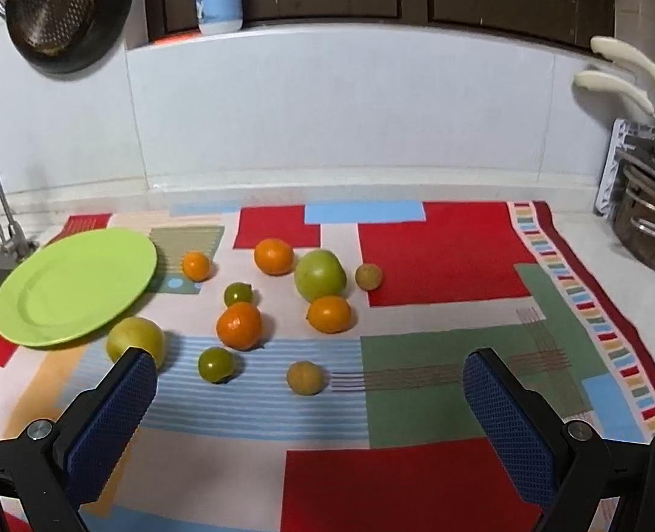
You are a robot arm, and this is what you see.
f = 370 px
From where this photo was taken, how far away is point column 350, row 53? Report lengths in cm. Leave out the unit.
40.3

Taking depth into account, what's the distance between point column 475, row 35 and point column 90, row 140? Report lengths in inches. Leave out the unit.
22.4

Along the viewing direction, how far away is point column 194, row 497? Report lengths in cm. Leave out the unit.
19.6

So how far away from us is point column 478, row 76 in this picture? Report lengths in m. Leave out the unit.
0.417

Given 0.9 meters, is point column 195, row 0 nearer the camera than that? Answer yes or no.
yes

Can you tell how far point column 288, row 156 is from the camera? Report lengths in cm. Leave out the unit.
48.3

